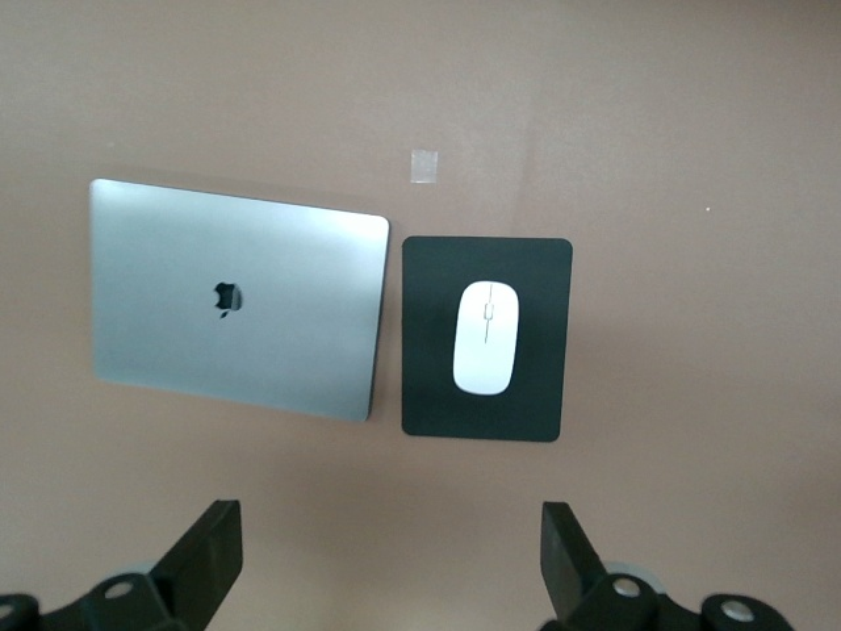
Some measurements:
forward gap from the jaw tips along the tool axis to the mouse = 0.343 meters.
gripper centering move for the mouse = Right 0.073 meters, up 0.048 meters.
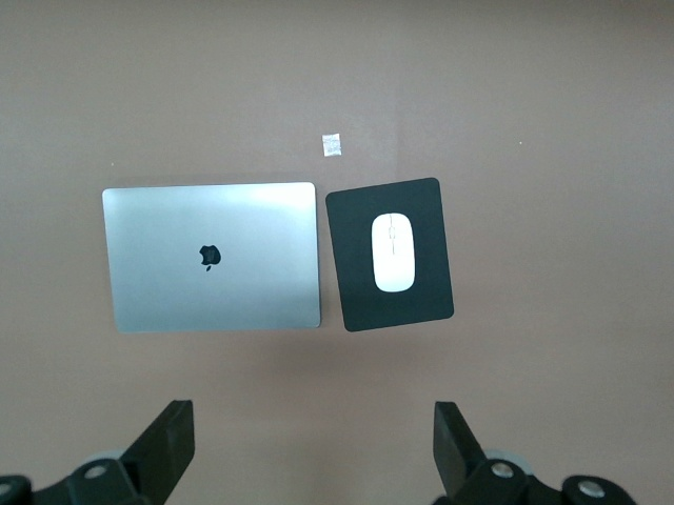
forward gap from the jaw tips along the tool axis to the mouse = 0.432 meters.
gripper centering move for the mouse = Right 0.084 meters, up 0.065 meters.
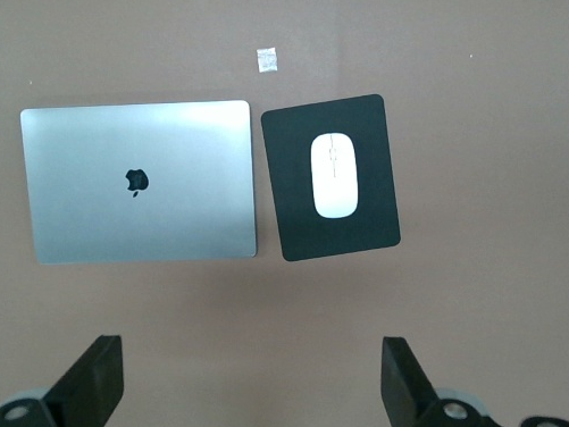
forward gap from the jaw tips along the tool axis to the mouse = 0.433 meters.
gripper centering move for the mouse = Right 0.082 meters, up 0.040 meters.
